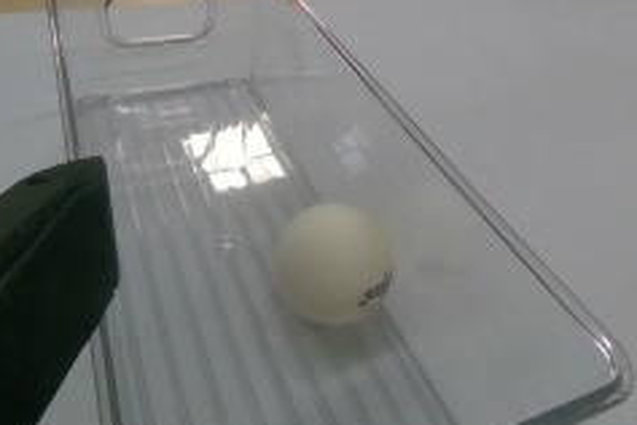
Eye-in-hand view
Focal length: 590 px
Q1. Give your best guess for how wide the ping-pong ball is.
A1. 3.7 centimetres

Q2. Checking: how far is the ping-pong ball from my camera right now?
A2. 18.4 centimetres

